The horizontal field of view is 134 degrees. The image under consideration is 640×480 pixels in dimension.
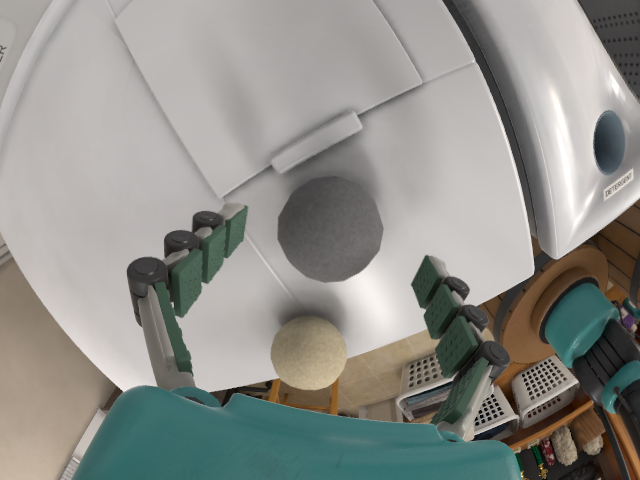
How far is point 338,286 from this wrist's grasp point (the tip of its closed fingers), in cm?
10.1

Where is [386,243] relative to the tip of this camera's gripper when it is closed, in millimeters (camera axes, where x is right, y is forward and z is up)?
(47, 73, 4)

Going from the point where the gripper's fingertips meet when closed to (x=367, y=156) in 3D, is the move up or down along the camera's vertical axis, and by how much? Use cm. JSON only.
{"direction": "up", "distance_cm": 6.8}

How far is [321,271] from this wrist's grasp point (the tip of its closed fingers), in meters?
0.018

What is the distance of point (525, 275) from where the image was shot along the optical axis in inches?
8.87

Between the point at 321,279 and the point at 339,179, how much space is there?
2.51 inches

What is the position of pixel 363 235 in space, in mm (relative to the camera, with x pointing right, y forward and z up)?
(25, 154, 3)

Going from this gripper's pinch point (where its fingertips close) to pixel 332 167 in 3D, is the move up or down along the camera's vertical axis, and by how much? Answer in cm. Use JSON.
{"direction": "up", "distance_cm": 6.1}

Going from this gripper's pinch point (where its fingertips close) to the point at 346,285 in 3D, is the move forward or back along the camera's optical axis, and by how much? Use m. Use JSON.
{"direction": "forward", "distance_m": 0.093}

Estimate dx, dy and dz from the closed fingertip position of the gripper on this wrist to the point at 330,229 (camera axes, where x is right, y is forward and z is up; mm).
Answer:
(-2, -1, 12)

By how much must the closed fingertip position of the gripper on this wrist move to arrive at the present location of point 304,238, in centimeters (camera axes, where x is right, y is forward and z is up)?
(-1.6, 0.4, 0.8)

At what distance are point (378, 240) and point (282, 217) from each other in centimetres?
6.1

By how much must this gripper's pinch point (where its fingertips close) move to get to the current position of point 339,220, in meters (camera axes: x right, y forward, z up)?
(0.003, 0.000, 0.017)

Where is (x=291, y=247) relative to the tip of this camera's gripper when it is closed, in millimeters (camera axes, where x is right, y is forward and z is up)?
(-25, 12, 2)

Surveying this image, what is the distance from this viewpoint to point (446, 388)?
123.5 centimetres

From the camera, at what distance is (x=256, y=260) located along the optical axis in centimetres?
23.8

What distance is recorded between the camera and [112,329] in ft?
1.035

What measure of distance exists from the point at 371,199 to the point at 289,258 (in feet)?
0.207

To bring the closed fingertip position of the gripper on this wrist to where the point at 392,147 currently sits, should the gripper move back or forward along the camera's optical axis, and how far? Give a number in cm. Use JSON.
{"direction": "forward", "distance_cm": 3.9}

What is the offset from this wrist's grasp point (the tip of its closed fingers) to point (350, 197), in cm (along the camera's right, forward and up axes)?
(1.0, 0.6, 3.1)
